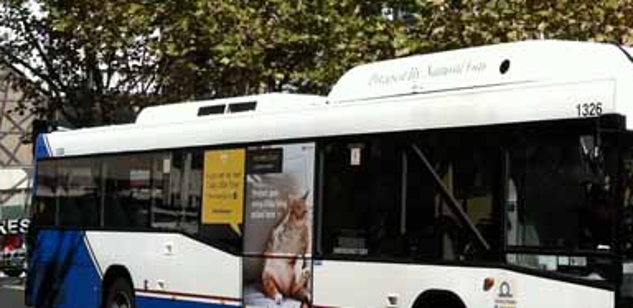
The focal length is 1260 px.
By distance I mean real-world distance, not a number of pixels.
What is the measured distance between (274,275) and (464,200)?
3.02 meters

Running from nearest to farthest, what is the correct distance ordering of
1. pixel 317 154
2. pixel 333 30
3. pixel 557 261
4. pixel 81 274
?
pixel 557 261 → pixel 317 154 → pixel 81 274 → pixel 333 30

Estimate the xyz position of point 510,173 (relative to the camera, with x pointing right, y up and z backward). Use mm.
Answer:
(1565, -160, -10171)

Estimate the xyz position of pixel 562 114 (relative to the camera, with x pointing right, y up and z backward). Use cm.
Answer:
(190, 31, -972)

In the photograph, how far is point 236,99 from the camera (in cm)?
1423

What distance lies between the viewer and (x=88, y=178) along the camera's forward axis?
54.6 ft

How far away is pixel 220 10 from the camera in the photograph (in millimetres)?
20635

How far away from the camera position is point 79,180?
16.8m

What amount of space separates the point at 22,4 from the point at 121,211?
1170 centimetres

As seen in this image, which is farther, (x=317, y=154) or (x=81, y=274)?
(x=81, y=274)

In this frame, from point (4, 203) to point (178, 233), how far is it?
49966 millimetres

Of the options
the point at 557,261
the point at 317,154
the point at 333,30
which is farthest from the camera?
the point at 333,30

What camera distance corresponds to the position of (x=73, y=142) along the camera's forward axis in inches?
671

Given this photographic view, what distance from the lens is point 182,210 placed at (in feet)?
48.2

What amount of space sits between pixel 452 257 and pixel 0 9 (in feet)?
66.8

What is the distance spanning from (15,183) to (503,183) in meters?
59.9

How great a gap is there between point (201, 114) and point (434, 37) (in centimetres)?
617

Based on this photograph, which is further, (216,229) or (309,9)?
(309,9)

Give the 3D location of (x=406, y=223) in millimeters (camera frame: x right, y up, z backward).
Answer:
(809, -623, -11345)

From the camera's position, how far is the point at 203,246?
14.2 meters

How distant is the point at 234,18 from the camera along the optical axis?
20.8 metres

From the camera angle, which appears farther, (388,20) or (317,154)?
(388,20)

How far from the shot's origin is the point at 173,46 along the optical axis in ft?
70.5
